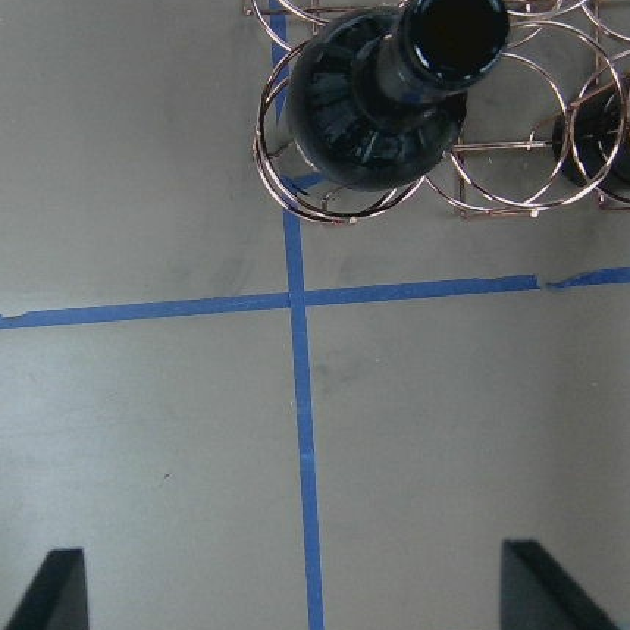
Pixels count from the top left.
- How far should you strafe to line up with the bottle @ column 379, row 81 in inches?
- Right by 1.3 in
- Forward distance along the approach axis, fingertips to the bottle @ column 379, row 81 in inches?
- About 2.6 in
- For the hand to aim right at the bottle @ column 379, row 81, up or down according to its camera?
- Up
